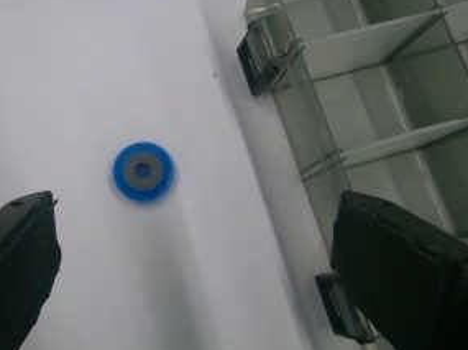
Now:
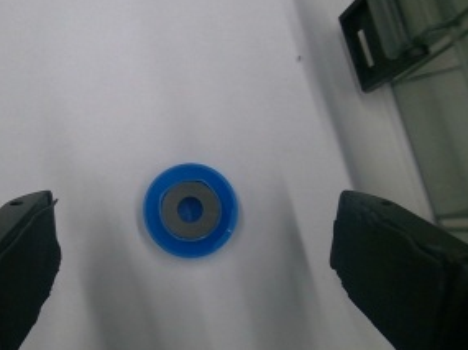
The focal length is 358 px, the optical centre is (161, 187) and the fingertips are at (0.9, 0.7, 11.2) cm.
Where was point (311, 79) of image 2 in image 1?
[222, 89]
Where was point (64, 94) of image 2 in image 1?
[59, 99]
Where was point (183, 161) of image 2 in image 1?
[138, 140]
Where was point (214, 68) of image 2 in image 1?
[158, 80]
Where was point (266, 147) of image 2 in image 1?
[193, 131]
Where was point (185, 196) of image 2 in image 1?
[140, 162]
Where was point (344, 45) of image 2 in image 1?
[240, 67]
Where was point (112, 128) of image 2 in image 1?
[91, 120]
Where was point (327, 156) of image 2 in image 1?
[233, 138]
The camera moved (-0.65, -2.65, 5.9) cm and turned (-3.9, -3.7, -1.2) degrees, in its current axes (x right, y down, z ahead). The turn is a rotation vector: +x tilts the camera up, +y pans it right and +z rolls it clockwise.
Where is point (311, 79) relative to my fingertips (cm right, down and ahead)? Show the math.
In image 1: (222, 89)
Lens distortion: small
With the camera's turn undone = (222, 89) rotated by (3.9, 3.7, 1.2) degrees = (250, 62)
Disparity in x = 250 - 311 = -61 px
Pixels from centre = 250 - 161 = 89 px
Depth = (focal length * move right - pixels from centre * move ahead) / disparity = (358 * (-0.65) - 89 * 5.9) / (-61) = (-232.7 - 525.1) / (-61) = -757.8 / (-61) = 12.4 cm
Right of the camera = (x - centre x) * depth / focal length = (311 - 161) * 12.4 / 358 = 5.2 cm
Down from the camera = (y - centre y) * depth / focal length = (79 - 187) * 12.4 / 358 = -3.7 cm
From the fingertips = (right, down, depth) - fingertips = (5.2, -3.7, 12.4) - (0.9, 0.7, 11.2) = (4.3, -4.4, 1.2) cm
Between the fingers? no
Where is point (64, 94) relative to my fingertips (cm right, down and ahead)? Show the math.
In image 1: (59, 99)
Lens distortion: small
With the camera's turn undone = (59, 99) rotated by (3.9, 3.7, 1.2) degrees = (84, 72)
Disparity in y = 72 - 94 = -22 px
Pixels from centre = 72 - 187 = -115 px
Depth = (focal length * move down - pixels from centre * move ahead) / disparity = (358 * (-2.65) - (-115) * 5.9) / (-22) = (-948.7 - (-678.5)) / (-22) = -270.2 / (-22) = 12.3 cm
Right of the camera = (x - centre x) * depth / focal length = (64 - 161) * 12.3 / 358 = -3.3 cm
Down from the camera = (y - centre y) * depth / focal length = (94 - 187) * 12.3 / 358 = -3.2 cm
From the fingertips = (right, down, depth) - fingertips = (-3.3, -3.2, 12.3) - (0.9, 0.7, 11.2) = (-4.2, -3.9, 1.1) cm
Between the fingers? no
